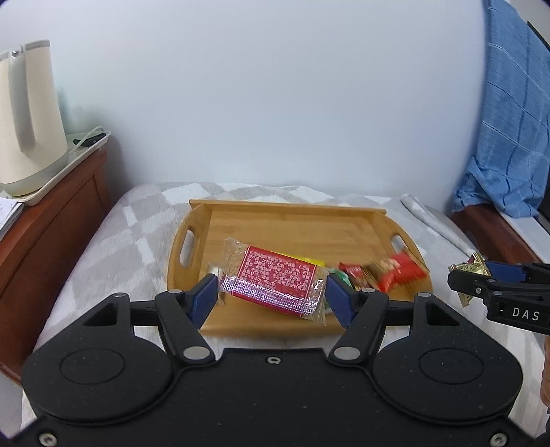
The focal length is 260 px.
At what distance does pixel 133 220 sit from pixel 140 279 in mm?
166

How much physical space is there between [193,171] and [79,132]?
340mm

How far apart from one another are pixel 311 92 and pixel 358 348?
53.8cm

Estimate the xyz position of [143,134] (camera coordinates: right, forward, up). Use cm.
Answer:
(-30.6, 52.9, 19.3)

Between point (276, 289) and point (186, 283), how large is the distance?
0.632 feet

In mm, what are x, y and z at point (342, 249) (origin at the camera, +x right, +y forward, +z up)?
(113, 406, -53)

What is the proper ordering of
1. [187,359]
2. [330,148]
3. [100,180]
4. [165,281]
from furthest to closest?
[330,148]
[100,180]
[165,281]
[187,359]

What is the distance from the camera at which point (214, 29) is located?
1.341ft

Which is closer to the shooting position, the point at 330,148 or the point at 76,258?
the point at 76,258

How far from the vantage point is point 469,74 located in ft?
1.451

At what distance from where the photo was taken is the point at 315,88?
49.7cm

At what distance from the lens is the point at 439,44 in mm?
411

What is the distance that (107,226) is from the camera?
431 mm

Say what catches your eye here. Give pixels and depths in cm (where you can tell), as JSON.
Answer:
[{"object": "wooden cabinet", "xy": [52, 224]}, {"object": "grey-and-white checked blanket", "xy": [113, 241], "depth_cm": 39.2}, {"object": "blue checked cloth", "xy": [512, 120]}, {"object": "red-labelled wafer bar", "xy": [275, 282], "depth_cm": 15.1}, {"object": "cream kettle", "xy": [28, 117]}, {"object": "red packet", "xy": [400, 275], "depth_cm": 31.9}]

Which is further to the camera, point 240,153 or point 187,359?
point 240,153

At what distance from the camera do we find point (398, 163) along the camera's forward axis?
60.7 cm

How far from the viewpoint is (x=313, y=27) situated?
415 millimetres

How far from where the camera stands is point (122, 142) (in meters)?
0.532
